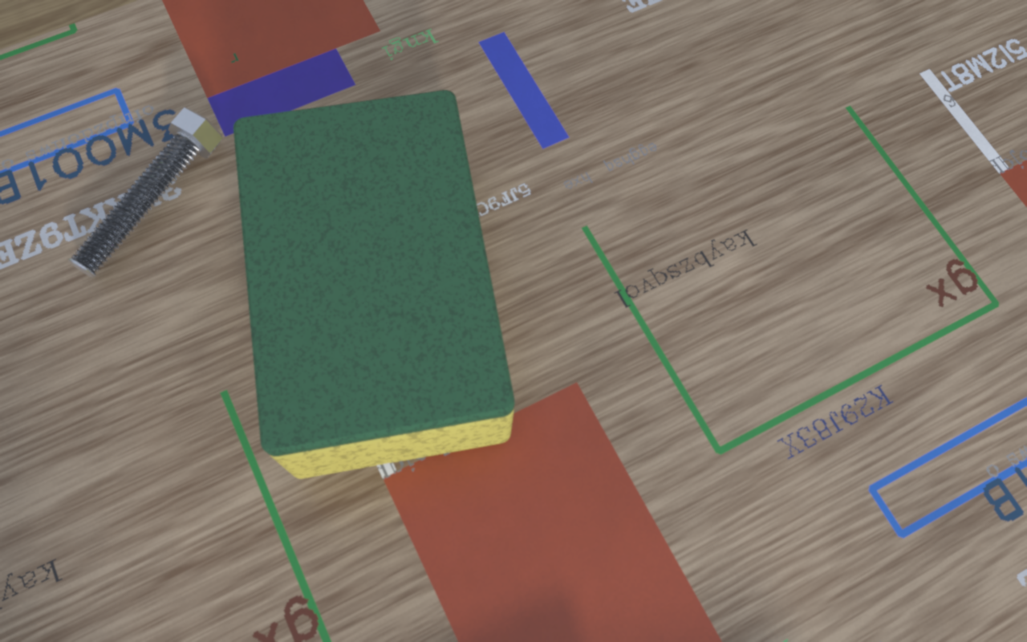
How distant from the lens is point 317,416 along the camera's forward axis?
228 mm

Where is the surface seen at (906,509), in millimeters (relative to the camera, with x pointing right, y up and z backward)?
(123, -59, -265)

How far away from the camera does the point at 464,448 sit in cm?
26.3

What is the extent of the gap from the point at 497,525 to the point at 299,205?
4.45 inches

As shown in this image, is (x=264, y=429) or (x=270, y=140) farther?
(x=270, y=140)

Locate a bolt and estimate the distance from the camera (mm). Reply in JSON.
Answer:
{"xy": [148, 188], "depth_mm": 283}

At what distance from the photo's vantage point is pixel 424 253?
0.25 meters

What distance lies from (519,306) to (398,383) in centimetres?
6.6

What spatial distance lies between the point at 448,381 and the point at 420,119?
84 millimetres

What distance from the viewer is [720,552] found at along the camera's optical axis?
259mm

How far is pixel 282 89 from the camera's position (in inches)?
12.27

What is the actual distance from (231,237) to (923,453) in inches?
9.40

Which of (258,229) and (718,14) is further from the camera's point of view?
(718,14)

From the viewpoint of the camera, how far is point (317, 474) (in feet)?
0.85

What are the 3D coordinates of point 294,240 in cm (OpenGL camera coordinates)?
(-6.4, 2.3, -24.6)

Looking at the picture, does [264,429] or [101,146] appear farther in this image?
[101,146]

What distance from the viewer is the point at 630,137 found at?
0.31 m

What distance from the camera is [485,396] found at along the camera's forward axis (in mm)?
232
